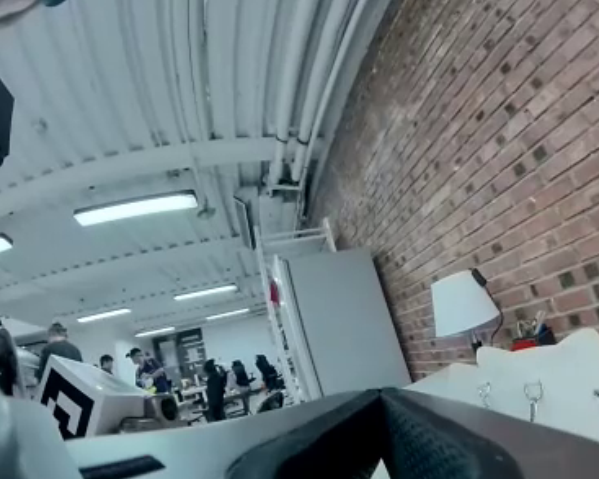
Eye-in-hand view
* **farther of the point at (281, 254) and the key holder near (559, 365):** point at (281, 254)
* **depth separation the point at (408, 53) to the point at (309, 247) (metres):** 1.23
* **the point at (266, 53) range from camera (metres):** 1.64
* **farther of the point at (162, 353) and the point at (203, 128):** point at (162, 353)
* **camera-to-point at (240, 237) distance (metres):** 3.94
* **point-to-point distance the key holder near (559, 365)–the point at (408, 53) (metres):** 1.32
